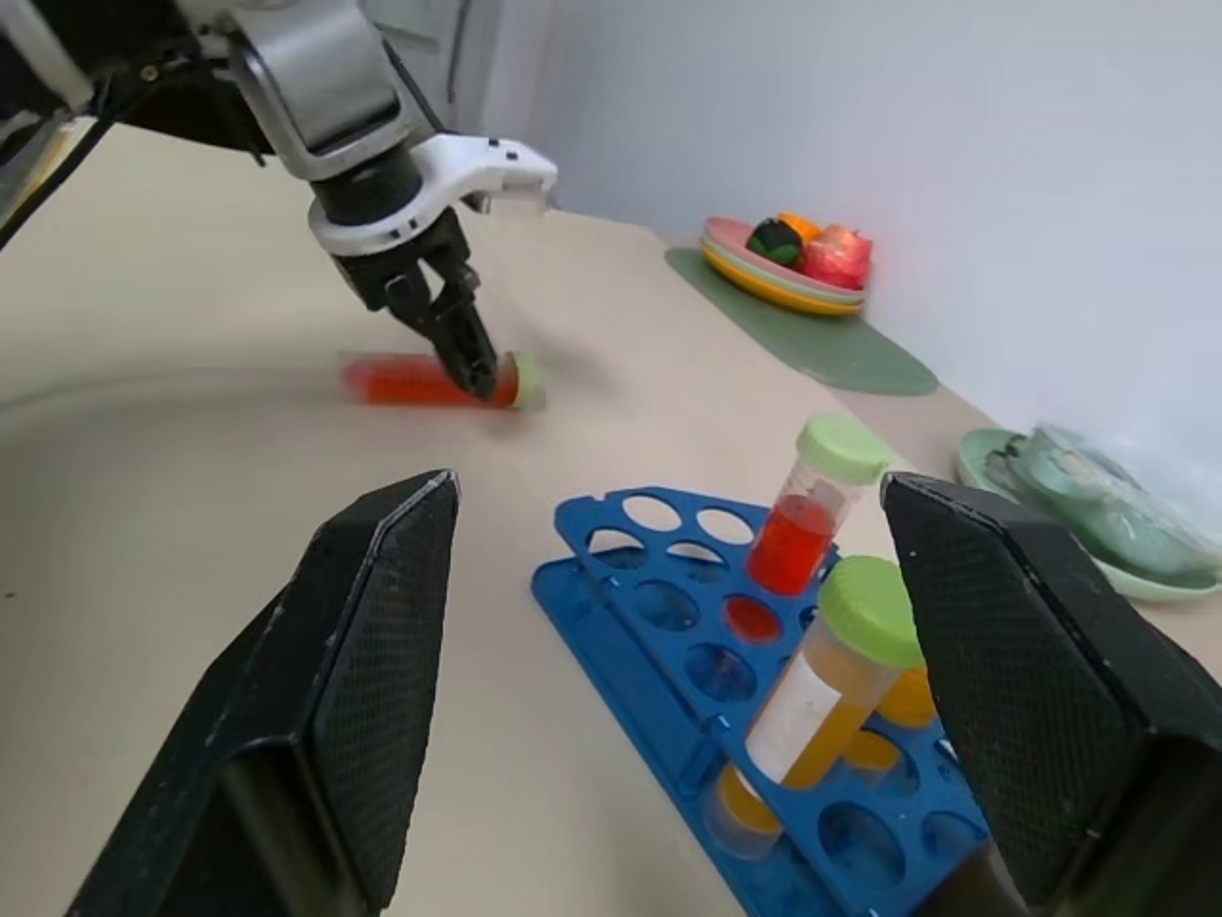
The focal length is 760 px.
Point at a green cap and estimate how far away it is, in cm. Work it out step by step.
Position in the image: (863, 600)
Edges: (853, 556), (876, 660)
Apparent span = √((876 - 853)² + (660 - 556)²) = 107 px
True span ≈ 3.0 cm
Distance from the camera = focal length × true span / apparent span = 760 × 3.0 / 107 = 21.3 cm
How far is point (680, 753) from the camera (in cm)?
27.2
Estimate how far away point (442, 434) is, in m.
0.420
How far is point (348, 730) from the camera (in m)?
0.063
